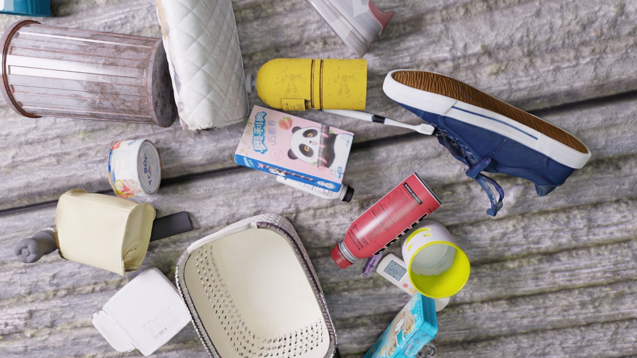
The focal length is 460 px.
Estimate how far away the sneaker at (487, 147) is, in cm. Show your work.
Edges: (385, 77), (590, 156)
True span across the view ≈ 30.4 cm
Span in pixels = √((590 − 385)² + (156 − 77)²) = 220 px
Distance from the camera = focal length × true span ÷ span in pixels = 460 × 30.4 ÷ 220 = 63.6 cm
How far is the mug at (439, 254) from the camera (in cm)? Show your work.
Edges: (410, 231), (456, 293)
True span across the view ≈ 11.2 cm
Span in pixels = √((456 − 410)² + (293 − 231)²) = 77 px
Distance from the camera = focal length × true span ÷ span in pixels = 460 × 11.2 ÷ 77 = 66.9 cm
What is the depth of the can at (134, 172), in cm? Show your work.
Edges: (134, 139), (134, 197)
True span across the view ≈ 8.5 cm
Span in pixels = 197 − 139 = 58 px
Distance from the camera = focal length × true span ÷ span in pixels = 460 × 8.5 ÷ 58 = 67.4 cm
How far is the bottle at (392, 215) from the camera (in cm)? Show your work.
Edges: (334, 261), (428, 187)
True span across the view ≈ 17.8 cm
Span in pixels = √((428 − 334)² + (261 − 187)²) = 120 px
Distance from the camera = focal length × true span ÷ span in pixels = 460 × 17.8 ÷ 120 = 68.2 cm
